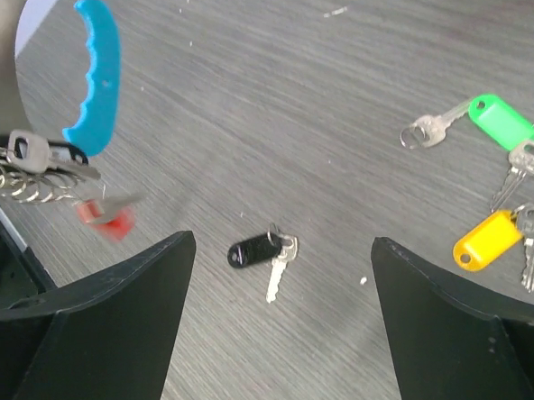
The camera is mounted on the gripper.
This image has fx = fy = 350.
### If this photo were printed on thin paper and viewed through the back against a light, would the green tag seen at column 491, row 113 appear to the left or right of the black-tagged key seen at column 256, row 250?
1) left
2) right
1

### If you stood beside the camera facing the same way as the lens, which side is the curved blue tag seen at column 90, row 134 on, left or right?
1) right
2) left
2

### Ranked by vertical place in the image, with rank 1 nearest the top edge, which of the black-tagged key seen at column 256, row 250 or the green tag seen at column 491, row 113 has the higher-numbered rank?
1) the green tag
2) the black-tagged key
2

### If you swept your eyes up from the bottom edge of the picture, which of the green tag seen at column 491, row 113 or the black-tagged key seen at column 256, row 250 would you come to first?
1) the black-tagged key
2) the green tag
1

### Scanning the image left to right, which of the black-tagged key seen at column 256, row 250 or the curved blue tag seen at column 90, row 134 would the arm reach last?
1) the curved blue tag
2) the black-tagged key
2

